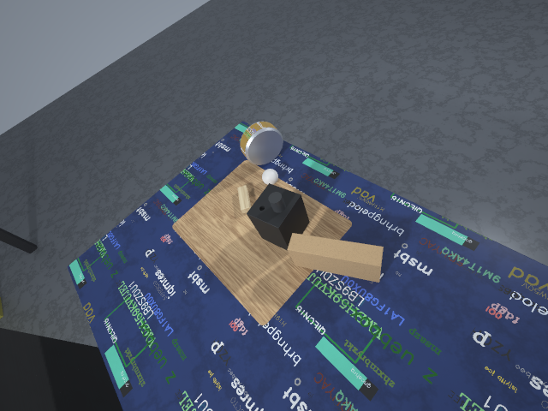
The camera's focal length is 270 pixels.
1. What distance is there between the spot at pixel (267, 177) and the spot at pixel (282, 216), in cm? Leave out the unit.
15
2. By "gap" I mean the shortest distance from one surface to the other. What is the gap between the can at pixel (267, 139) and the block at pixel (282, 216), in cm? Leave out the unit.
12
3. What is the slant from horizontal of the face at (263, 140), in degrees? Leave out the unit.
90
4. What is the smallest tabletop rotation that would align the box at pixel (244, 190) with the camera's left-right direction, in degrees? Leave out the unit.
79
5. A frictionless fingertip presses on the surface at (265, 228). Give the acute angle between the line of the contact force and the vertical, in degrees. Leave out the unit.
90
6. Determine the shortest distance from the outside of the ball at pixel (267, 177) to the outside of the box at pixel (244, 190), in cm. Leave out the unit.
4
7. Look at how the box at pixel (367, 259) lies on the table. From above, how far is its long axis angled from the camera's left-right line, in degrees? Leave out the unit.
18
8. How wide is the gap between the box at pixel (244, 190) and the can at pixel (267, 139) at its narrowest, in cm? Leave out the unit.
5
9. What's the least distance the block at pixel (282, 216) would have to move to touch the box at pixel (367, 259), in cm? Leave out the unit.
1
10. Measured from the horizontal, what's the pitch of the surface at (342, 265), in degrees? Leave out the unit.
90
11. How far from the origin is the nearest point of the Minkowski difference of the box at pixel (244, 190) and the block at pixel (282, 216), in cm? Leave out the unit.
5
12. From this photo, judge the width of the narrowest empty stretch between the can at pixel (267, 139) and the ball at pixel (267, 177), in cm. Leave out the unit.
3
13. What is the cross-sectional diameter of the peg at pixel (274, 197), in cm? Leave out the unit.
2
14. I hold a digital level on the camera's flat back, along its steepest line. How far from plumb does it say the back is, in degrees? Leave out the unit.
51
